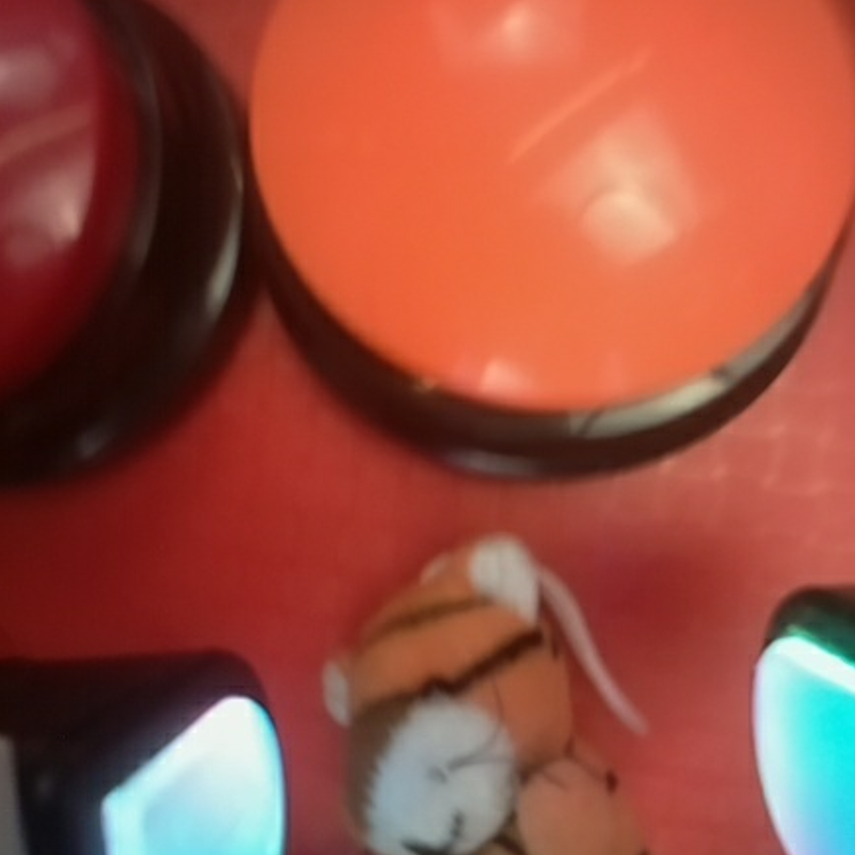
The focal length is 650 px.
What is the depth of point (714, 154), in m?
0.07
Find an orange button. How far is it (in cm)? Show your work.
Pixel: (556, 192)
Edges: (263, 194), (854, 194)
Apparent size = 854 - 263 = 591 px
Real size ~ 6.7 cm
Depth = focal length * real size / apparent size = 650 * 6.7 / 591 = 7.4 cm
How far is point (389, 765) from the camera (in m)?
0.07
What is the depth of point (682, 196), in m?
0.07
